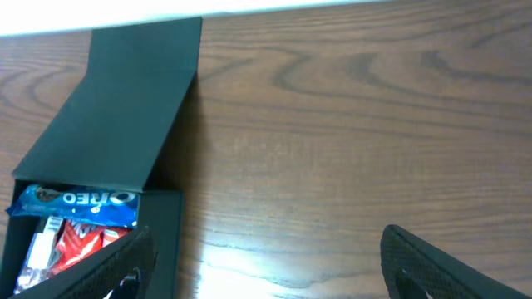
so where's the lid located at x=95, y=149 relative to the camera? x, y, z please, in m, axes x right, y down, z forward. (-0.207, 0.002, 0.330)
If the gripper's fingertips are the origin and the axes are the camera's (x right, y down, z forward), what are the Oreo packet's coordinates in m? (-0.206, 0.032, 0.219)
